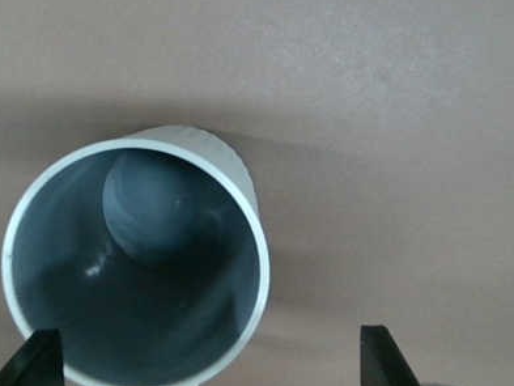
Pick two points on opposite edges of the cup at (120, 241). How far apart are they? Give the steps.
Actual size ≈ 8.2 cm
Edge pixels: (33, 182), (253, 333)
Apparent size = sqrt((253 - 33)^2 + (333 - 182)^2) = 267 px
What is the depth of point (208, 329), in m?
0.184
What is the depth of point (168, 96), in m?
0.242
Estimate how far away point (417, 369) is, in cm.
25.9
